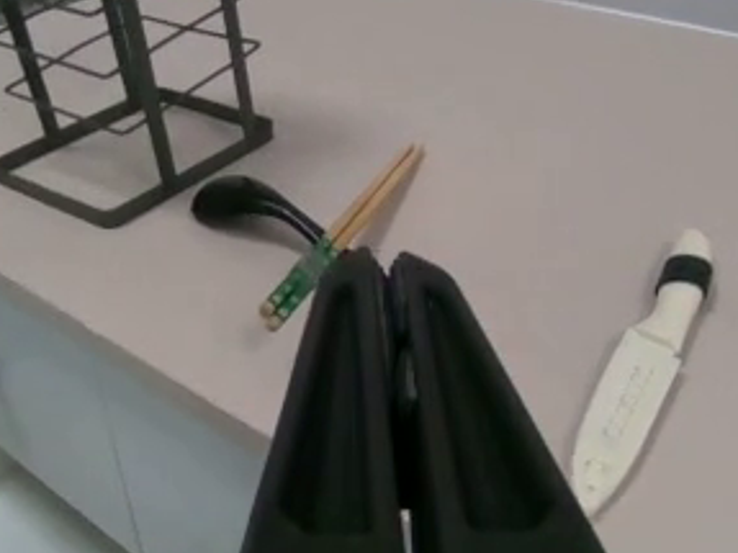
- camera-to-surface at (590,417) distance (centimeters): 37
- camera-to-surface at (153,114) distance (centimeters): 47
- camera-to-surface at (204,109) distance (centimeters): 61
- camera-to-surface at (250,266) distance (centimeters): 46
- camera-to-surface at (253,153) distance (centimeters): 57
